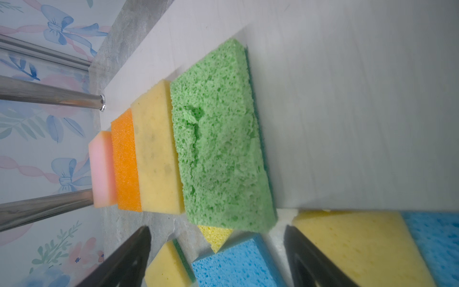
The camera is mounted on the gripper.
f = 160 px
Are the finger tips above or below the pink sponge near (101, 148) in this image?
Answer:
Below.
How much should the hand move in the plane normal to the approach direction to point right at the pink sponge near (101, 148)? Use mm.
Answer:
176 mm left; 24 mm down.
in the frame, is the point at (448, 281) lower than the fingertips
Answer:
Yes.
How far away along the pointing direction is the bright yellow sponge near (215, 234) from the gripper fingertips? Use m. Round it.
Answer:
0.07 m.
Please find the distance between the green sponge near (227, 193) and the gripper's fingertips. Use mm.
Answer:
26 mm.
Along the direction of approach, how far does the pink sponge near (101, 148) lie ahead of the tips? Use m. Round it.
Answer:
0.14 m.
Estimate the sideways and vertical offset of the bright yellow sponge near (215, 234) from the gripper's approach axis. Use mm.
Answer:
6 mm left; 102 mm down.
